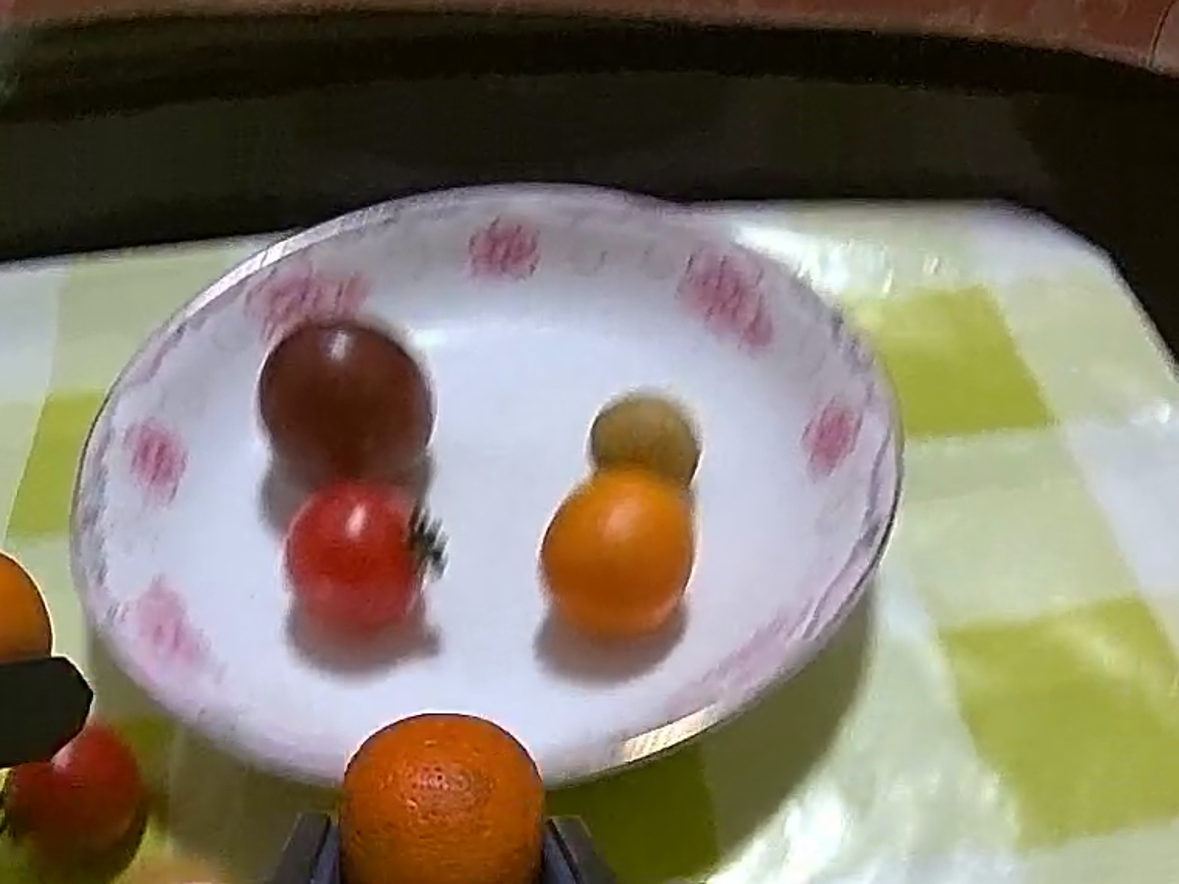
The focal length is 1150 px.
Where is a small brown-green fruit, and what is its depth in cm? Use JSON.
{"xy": [644, 436], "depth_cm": 25.1}
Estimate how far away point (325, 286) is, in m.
0.303
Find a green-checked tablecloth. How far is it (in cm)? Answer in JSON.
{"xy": [1064, 714], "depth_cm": 21.7}
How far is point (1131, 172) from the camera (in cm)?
30.7
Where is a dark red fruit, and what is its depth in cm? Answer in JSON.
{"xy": [346, 399], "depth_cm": 25.2}
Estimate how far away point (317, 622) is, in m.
0.251
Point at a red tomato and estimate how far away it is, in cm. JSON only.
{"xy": [351, 554], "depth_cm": 23.2}
